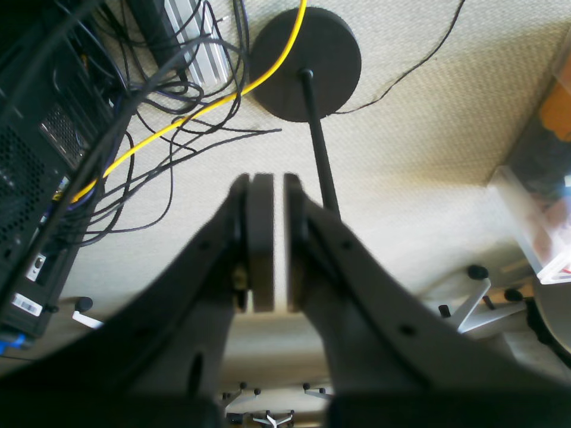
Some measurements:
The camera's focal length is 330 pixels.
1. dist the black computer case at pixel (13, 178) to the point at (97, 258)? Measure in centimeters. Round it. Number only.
93
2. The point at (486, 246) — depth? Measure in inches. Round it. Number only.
50
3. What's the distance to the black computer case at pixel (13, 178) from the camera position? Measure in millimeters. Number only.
373
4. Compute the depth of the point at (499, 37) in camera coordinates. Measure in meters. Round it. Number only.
0.63
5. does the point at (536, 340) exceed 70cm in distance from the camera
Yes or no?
Yes
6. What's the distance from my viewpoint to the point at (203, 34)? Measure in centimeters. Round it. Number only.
54
